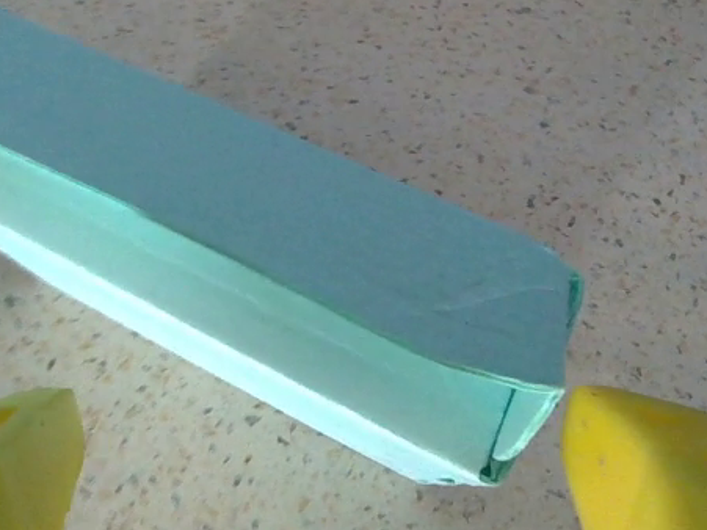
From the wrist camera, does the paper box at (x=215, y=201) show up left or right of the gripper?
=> left
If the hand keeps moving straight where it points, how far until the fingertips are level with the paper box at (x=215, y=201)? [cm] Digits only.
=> 3.2
